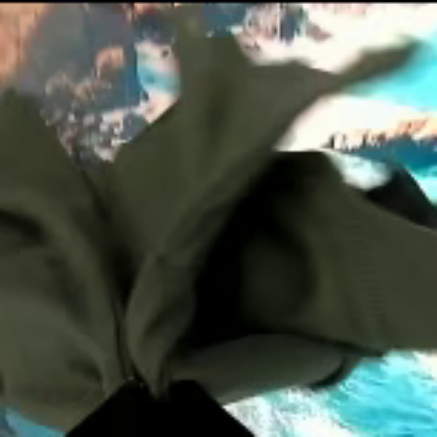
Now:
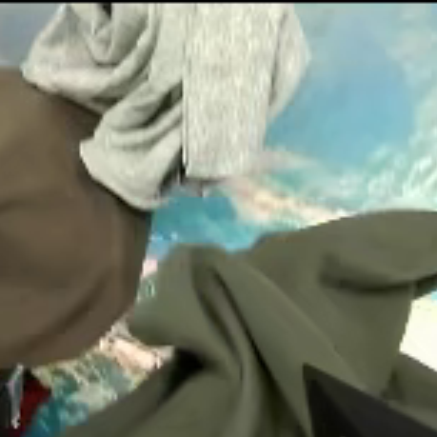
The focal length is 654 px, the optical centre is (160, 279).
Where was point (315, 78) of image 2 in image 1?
out of view
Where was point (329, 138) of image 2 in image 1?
out of view
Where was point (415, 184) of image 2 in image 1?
out of view
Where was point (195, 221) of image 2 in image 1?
out of view
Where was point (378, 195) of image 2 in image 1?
out of view
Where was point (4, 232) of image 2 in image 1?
out of view
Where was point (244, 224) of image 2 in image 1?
out of view
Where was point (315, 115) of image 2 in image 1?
out of view
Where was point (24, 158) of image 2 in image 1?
out of view
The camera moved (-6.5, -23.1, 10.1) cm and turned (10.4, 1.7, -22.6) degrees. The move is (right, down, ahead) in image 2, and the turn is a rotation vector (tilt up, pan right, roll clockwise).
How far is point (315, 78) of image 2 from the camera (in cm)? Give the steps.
Same point in image 1: out of view, so can't triangulate
Estimated depth ≈ 47.8 cm
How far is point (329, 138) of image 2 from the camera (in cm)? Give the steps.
Same point in image 1: out of view, so can't triangulate
Estimated depth ≈ 46.0 cm
